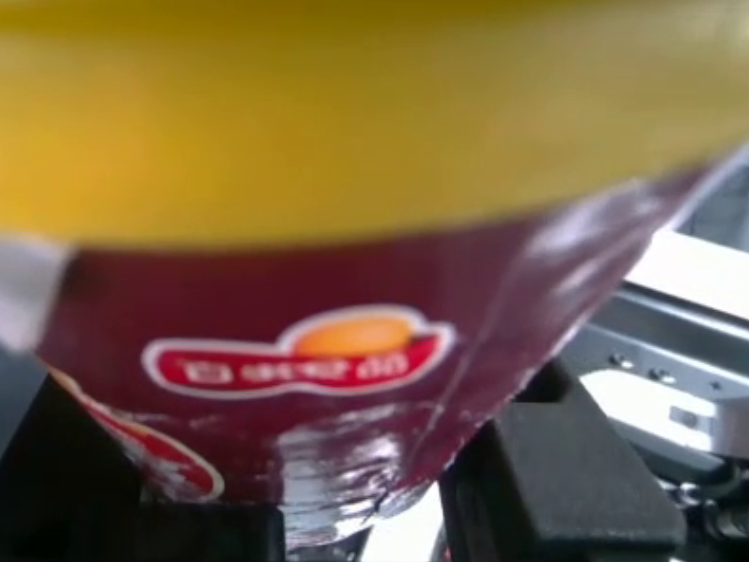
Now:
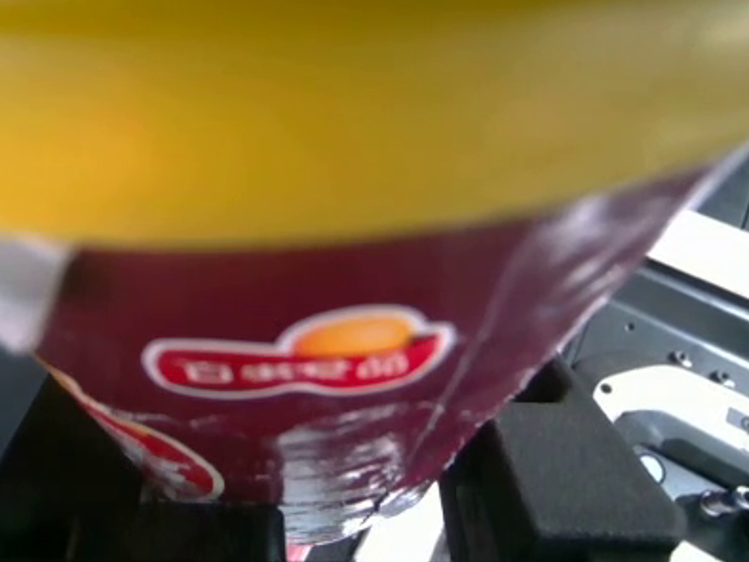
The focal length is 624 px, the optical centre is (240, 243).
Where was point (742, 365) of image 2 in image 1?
[678, 360]
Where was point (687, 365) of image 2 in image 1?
[627, 366]
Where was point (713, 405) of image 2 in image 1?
[656, 404]
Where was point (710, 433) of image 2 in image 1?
[652, 432]
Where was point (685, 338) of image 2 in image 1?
[624, 341]
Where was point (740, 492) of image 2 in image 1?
[684, 489]
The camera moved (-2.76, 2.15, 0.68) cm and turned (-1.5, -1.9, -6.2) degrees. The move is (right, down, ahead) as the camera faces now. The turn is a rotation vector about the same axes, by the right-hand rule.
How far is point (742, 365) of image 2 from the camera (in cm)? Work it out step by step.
Same point in image 1: (678, 360)
Lens distortion: too large to triangulate
Estimated depth ~ 40.9 cm
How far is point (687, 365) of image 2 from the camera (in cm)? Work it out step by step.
Same point in image 1: (627, 366)
Lens distortion: small
With the camera's turn undone = (627, 366) rotated by (1.5, 1.9, 6.2) degrees = (639, 394)
Parallax in x = 639 - 687 = -48 px
Pixels from centre = 639 - 240 = 399 px
Depth = (focal length * move right - pixels from centre * move ahead) / parallax = (624 * (-2.76) - 399 * 0.68) / (-48) = (-1722.24 - 271.32) / (-48) = -1993.56 / (-48) = 41.5 cm
